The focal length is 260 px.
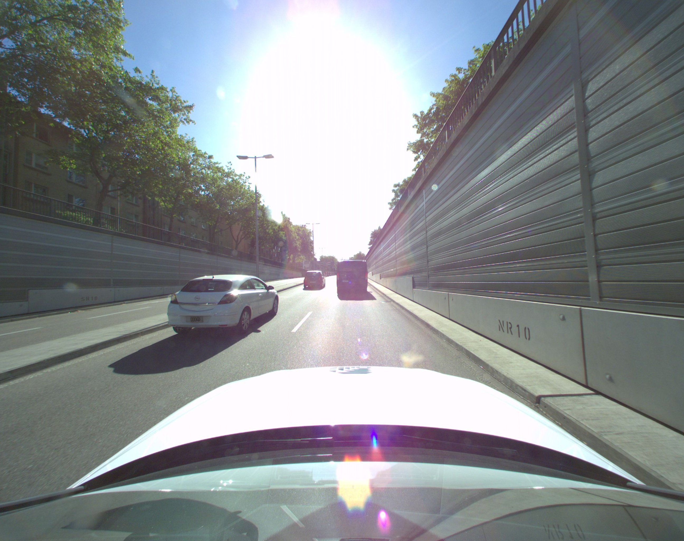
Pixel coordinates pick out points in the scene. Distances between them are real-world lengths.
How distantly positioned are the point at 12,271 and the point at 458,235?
17.3m

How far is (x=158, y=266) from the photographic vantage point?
18987 millimetres

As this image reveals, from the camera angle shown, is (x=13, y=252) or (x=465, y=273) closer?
(x=465, y=273)

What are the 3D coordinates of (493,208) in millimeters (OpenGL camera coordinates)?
(2732, 1120, -4765)

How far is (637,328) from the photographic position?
7.83 ft

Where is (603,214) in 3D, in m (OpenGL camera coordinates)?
(2.72, 0.57, -2.72)

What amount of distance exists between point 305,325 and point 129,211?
38.1m

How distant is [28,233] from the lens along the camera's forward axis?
11242 mm

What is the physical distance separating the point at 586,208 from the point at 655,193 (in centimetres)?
64

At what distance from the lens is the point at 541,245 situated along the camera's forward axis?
3.59 metres

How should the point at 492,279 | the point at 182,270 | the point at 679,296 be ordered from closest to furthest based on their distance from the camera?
the point at 679,296 < the point at 492,279 < the point at 182,270

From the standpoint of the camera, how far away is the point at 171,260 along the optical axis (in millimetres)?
20316

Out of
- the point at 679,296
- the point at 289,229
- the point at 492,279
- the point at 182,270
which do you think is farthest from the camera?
the point at 289,229

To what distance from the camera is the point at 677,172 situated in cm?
209

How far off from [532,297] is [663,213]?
6.13ft

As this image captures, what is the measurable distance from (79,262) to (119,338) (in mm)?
12173

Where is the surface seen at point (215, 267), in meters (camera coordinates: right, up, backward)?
(-13.80, 0.12, -26.84)

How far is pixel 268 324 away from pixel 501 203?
6.38m

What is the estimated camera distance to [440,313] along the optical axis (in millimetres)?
7813

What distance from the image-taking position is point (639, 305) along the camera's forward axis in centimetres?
240

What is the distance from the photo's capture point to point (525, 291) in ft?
13.0

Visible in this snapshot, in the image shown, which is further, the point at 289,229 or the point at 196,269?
the point at 289,229
